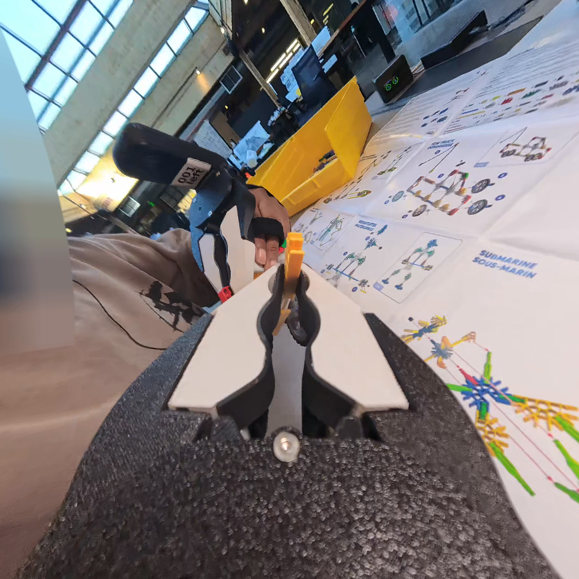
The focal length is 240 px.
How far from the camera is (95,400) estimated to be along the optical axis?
0.246 meters

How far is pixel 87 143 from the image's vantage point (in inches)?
173.71

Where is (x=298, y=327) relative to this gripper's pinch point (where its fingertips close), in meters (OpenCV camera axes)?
(0.007, 0.043, 0.030)

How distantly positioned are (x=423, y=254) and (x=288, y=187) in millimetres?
484

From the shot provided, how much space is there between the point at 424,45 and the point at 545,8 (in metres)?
4.752

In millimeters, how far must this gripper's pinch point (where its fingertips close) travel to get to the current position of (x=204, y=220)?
147

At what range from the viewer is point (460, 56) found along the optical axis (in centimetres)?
46.3

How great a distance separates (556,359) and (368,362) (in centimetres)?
12.4

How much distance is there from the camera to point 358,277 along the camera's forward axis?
276 mm

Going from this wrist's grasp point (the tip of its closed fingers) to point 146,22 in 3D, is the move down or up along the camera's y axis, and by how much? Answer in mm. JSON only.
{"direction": "up", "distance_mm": 4239}

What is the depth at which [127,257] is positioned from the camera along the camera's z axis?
0.426 meters

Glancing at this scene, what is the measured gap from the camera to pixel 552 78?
25.0 cm

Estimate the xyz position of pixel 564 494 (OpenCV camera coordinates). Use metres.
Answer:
(0.112, 0.084, 0.099)

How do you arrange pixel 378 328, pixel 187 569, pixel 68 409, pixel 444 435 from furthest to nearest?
pixel 68 409 → pixel 378 328 → pixel 444 435 → pixel 187 569

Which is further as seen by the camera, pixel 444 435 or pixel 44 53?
pixel 44 53

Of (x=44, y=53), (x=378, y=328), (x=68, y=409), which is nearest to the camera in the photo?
(x=378, y=328)

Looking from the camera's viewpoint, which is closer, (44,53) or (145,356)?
(145,356)

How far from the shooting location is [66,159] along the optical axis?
4.420 metres

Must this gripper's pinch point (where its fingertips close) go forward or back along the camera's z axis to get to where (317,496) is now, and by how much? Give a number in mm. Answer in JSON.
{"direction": "back", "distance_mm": 108}

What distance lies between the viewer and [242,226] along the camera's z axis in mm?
220

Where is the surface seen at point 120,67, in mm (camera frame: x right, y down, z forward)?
(-2821, -3707, 4055)

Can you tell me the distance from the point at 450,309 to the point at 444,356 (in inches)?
1.48

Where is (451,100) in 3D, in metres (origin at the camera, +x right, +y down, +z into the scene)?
(0.248, -0.290, 0.373)

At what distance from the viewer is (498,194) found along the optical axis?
21.0 centimetres

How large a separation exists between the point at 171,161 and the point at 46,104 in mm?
7315

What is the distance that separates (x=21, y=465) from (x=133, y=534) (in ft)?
0.838

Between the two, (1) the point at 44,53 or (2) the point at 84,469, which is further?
(1) the point at 44,53
